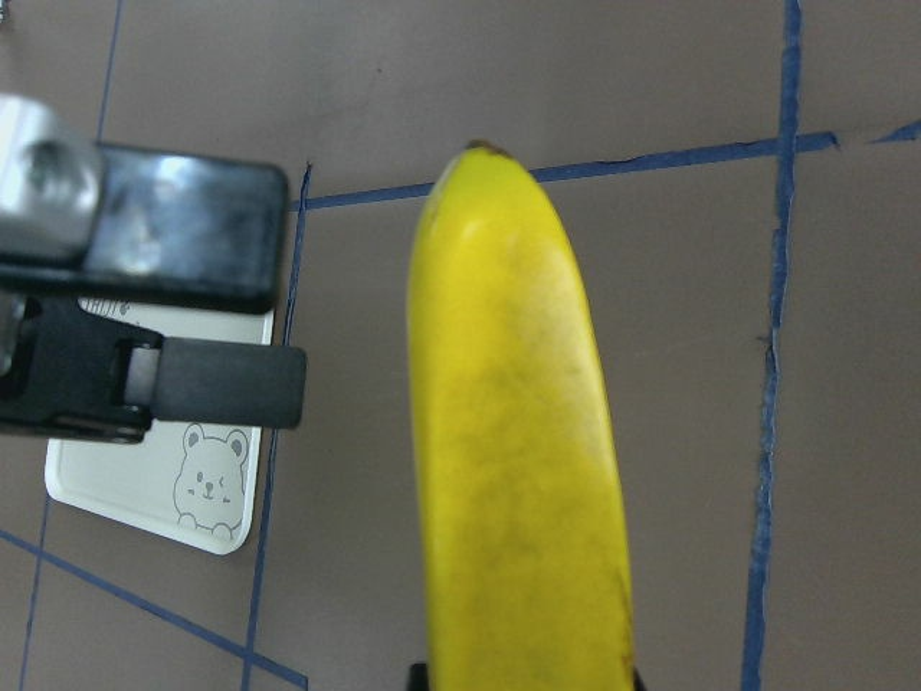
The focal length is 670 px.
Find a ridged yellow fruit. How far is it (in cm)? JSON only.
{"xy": [515, 464], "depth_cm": 11.2}
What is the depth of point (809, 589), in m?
0.34
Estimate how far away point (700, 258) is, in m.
0.39
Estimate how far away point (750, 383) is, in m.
0.37
